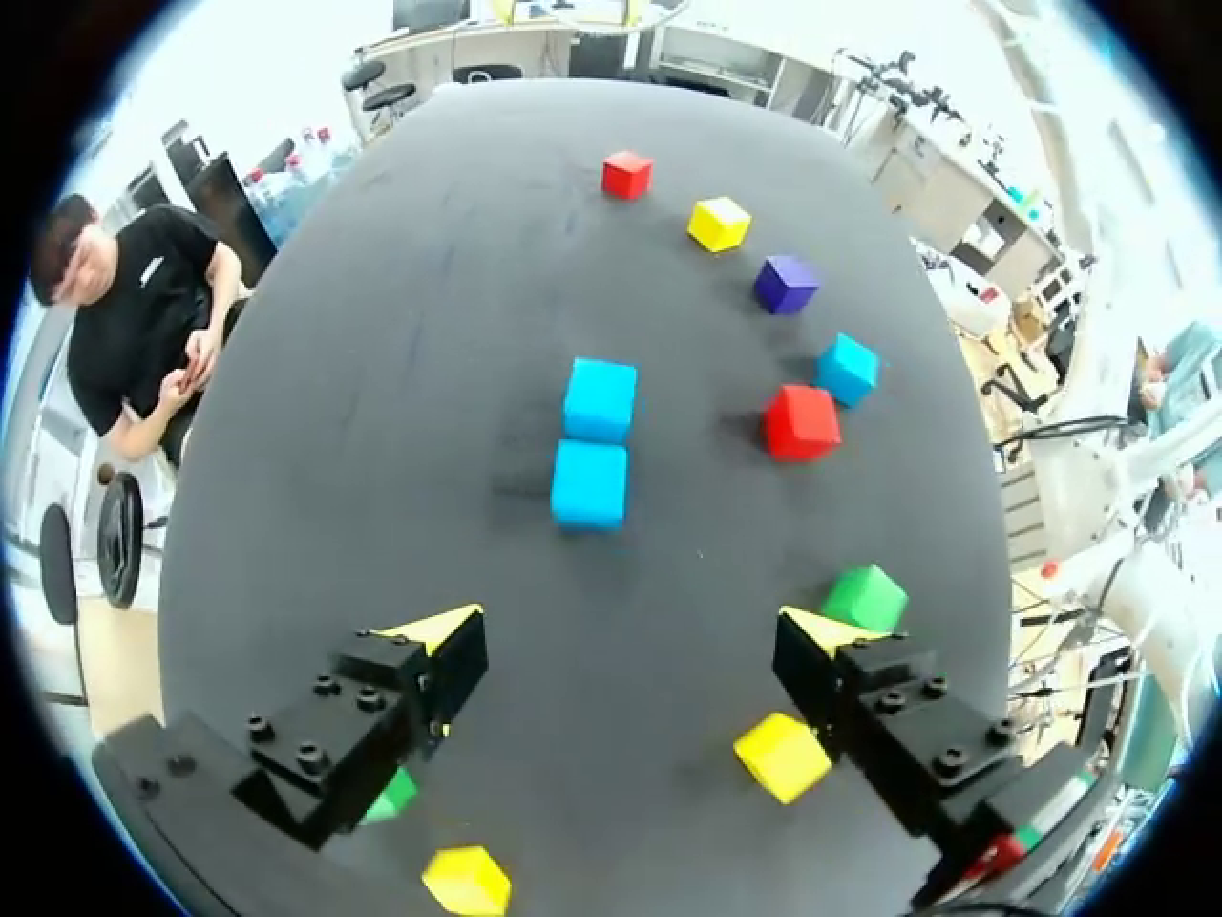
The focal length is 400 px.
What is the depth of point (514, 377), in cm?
21.6
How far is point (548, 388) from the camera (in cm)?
21.5
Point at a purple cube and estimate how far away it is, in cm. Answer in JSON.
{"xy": [787, 285], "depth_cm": 22.8}
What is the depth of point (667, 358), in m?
0.23
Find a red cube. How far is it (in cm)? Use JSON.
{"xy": [799, 419], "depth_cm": 19.3}
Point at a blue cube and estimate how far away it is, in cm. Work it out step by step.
Position in the image: (592, 469)
Opposite edges: (551, 482), (626, 487)
Apparent span = √((626 - 551)² + (487 - 482)²) = 75 px
Real span ≈ 3.2 cm
Distance from the camera = focal length × real span / apparent span = 400 × 3.2 / 75 = 17.1 cm
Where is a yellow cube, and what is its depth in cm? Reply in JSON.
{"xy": [783, 753], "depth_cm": 13.7}
